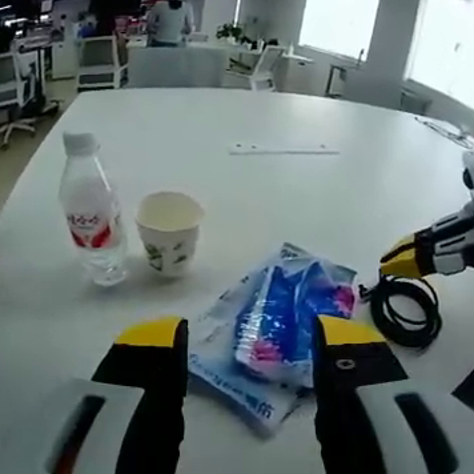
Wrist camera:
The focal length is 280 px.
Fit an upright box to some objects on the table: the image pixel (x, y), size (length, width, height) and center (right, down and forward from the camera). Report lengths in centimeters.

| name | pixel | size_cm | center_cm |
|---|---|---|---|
| blue plastic packet | [274, 329] | [16.1, 10.3, 4.2] | [6.2, 7.8, 27.7] |
| white paper cup | [168, 223] | [6.8, 6.0, 7.9] | [-7.5, 0.4, 30.7] |

